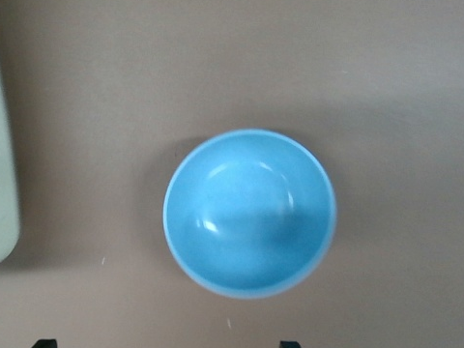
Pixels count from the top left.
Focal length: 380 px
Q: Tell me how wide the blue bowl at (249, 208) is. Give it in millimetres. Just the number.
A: 139
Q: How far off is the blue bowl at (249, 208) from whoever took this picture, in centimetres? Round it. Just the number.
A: 33
